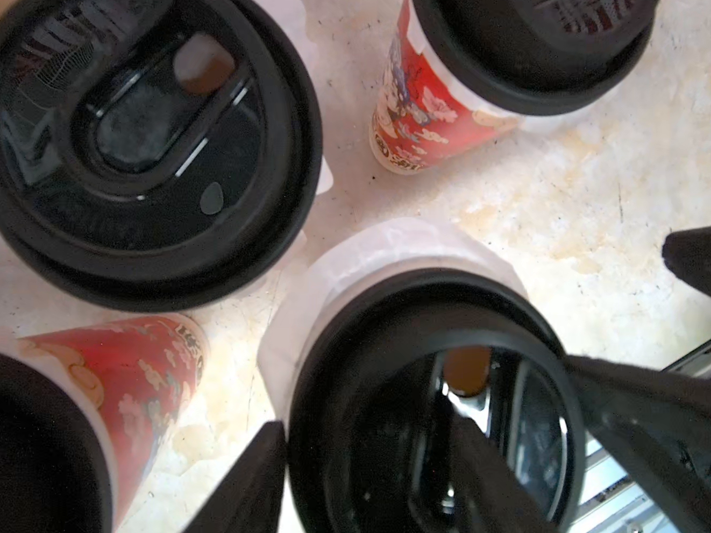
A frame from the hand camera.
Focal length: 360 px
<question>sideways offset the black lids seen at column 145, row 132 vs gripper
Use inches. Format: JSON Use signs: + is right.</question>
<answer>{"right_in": -2.1}</answer>
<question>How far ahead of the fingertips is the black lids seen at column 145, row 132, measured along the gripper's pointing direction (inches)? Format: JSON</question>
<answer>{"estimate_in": 1.1}</answer>
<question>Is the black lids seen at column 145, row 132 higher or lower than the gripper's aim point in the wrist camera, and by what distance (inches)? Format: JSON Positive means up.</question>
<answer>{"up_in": 2.7}</answer>
